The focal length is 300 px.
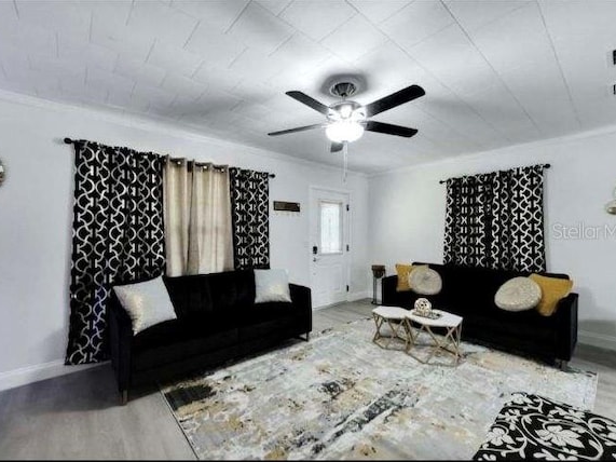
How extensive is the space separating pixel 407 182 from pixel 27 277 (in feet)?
16.9

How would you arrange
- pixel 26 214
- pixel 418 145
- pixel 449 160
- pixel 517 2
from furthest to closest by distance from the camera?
pixel 449 160, pixel 418 145, pixel 26 214, pixel 517 2

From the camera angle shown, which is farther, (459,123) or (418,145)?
(418,145)

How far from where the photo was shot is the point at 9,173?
240 centimetres

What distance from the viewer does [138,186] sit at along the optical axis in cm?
299

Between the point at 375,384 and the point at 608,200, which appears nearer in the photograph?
the point at 375,384

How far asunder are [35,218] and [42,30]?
158 cm

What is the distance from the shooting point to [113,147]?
2868 mm

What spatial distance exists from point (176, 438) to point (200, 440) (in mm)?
682

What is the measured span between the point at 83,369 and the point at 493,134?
504cm

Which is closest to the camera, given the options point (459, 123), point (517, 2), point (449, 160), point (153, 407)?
point (517, 2)

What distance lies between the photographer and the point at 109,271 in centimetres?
278

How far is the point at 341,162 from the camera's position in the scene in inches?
193

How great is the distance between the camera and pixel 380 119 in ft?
10.0

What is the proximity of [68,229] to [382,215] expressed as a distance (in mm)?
4664

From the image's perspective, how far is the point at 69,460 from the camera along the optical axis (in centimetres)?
48

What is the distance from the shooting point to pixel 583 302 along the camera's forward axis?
363 centimetres

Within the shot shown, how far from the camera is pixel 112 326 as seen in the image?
2.47m

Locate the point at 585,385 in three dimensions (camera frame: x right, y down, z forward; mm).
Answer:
(2295, 1286, 2563)

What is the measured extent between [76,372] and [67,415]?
8.24ft

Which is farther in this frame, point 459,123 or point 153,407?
point 459,123

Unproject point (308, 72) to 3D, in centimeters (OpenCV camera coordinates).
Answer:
(-1, -118, 221)

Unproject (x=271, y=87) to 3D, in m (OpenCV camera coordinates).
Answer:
(-0.31, -1.18, 2.44)
